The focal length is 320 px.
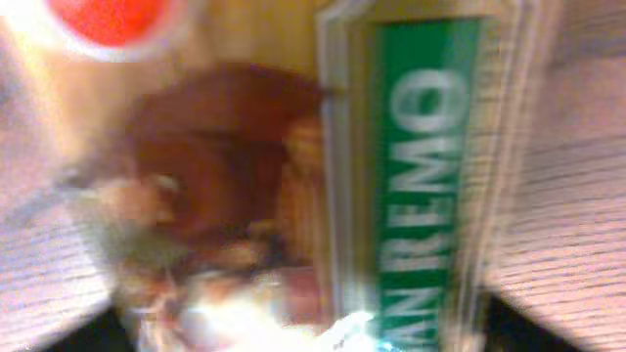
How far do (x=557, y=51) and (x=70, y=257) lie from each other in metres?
0.14

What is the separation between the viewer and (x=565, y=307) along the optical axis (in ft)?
0.33

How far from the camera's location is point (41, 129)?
7.6 cm

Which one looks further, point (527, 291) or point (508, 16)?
point (527, 291)

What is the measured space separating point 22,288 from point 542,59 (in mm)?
157

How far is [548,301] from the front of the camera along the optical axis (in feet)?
0.33

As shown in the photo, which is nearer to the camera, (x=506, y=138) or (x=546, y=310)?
(x=506, y=138)

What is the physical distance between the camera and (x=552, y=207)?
0.277 ft

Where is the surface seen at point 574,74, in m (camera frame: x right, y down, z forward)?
(0.058, -0.022, 0.069)

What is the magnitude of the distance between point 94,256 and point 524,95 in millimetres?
122

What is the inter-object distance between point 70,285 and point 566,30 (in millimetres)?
147

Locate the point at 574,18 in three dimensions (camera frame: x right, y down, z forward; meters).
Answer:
(0.054, -0.032, 0.064)

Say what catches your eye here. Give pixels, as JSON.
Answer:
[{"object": "green label", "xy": [424, 167]}]

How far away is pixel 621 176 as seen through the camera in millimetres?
80

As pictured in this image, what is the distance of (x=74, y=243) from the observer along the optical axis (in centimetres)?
9.1

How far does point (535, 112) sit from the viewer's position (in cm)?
7.3

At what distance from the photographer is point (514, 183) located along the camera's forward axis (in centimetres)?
8.1
